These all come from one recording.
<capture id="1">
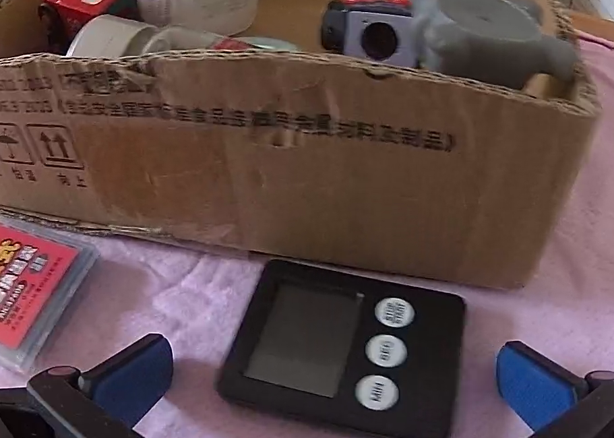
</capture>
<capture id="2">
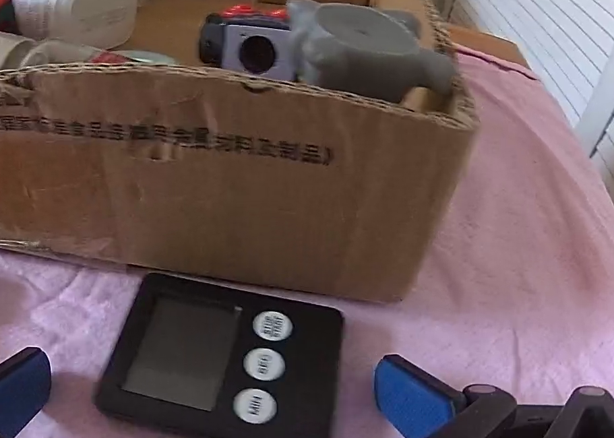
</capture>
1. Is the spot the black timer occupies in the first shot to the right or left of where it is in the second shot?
right
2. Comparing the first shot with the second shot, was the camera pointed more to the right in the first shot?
no
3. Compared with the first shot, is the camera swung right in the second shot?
yes
